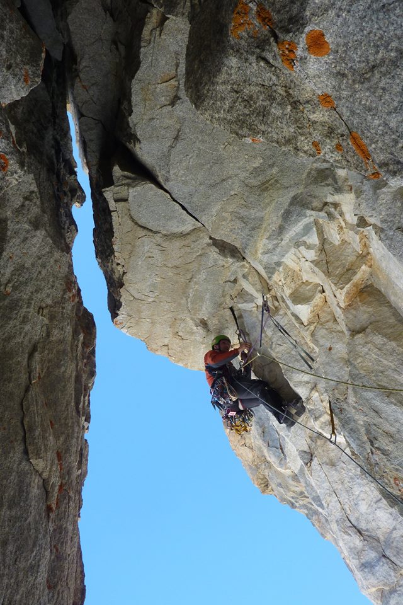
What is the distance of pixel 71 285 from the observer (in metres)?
6.38

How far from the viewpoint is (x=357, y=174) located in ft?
14.8

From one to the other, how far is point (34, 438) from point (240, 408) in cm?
303

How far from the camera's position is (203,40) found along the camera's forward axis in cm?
356

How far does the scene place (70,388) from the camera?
242 inches

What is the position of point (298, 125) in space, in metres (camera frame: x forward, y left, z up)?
(3.33, -0.66, 1.20)

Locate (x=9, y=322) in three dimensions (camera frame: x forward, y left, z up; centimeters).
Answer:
(499, 196, -21)

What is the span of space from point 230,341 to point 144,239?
1870 mm

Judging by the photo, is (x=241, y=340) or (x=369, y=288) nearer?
(x=369, y=288)

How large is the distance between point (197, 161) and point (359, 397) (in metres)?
3.21

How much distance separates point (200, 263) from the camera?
666cm

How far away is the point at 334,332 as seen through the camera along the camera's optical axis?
5.96 m

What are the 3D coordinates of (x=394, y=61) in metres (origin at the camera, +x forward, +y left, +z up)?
(2.47, -0.97, 1.21)

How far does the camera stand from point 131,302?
274 inches

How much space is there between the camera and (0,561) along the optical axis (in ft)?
14.0

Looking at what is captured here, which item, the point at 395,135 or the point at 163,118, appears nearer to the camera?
the point at 395,135

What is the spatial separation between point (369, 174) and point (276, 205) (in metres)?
2.44

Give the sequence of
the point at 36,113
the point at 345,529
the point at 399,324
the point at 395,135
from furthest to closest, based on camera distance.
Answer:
the point at 345,529 > the point at 36,113 > the point at 399,324 > the point at 395,135

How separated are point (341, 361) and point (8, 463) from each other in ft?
12.5

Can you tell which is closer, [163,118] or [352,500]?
[163,118]

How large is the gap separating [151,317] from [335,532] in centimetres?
439

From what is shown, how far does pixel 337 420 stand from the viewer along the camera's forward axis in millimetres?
6102

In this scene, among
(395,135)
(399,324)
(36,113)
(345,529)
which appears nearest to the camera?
(395,135)
